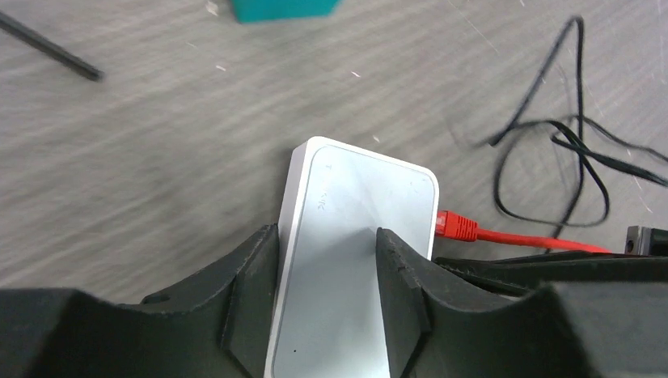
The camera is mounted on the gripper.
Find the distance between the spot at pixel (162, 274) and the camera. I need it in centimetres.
13.9cm

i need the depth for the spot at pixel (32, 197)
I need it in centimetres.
12.4cm

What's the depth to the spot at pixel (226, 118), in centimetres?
15.5cm

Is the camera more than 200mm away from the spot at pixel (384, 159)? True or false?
false

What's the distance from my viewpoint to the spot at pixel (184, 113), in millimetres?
148mm

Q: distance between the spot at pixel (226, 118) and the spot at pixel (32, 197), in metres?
0.077m

